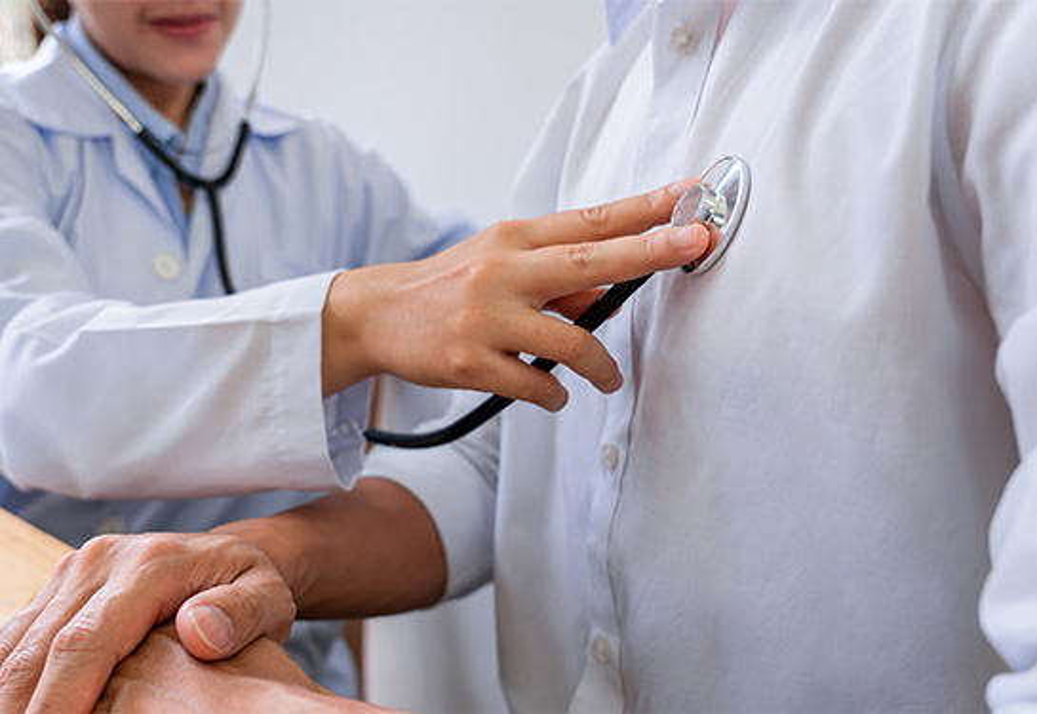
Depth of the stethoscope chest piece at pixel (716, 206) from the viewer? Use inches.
~21.6 inches.
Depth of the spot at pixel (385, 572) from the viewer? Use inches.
~27.1 inches.
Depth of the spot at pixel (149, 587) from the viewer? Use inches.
~20.8 inches.
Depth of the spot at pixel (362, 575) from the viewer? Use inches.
~26.8 inches.
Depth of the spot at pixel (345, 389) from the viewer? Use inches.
~25.3 inches.
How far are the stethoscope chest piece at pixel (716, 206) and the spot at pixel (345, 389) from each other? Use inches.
~7.4 inches.
